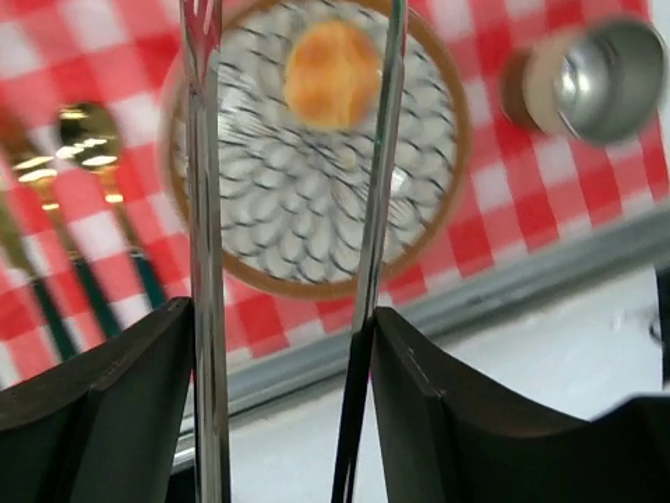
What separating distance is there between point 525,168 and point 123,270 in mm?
307

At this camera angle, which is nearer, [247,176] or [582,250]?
[247,176]

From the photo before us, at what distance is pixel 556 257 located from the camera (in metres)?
0.45

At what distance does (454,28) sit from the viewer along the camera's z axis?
384mm

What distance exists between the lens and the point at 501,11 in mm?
390

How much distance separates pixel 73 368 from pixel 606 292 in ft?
1.56

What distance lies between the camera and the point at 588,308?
1.572 ft

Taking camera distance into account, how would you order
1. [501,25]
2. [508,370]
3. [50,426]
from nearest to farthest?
[50,426]
[501,25]
[508,370]

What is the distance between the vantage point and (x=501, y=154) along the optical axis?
41.8 centimetres

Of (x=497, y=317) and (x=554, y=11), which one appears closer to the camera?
(x=554, y=11)

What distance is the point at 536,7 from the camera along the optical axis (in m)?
0.40

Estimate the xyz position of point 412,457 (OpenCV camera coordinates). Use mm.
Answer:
(12, 33, 88)

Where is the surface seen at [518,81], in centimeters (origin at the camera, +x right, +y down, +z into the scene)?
(12.4, -11.5, 37.8)

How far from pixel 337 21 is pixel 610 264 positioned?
30.8 cm

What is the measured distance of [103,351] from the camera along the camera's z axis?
101mm

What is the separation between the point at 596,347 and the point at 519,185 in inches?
6.85

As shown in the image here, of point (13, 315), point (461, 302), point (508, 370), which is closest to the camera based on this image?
point (13, 315)

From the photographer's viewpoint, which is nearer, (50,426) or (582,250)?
(50,426)

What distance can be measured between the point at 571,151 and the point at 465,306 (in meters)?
0.14

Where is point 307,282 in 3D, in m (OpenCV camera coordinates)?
(-0.019, 0.022, 0.387)

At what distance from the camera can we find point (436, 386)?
89 millimetres

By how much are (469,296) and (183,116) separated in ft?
0.84

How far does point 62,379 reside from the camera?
0.09 metres
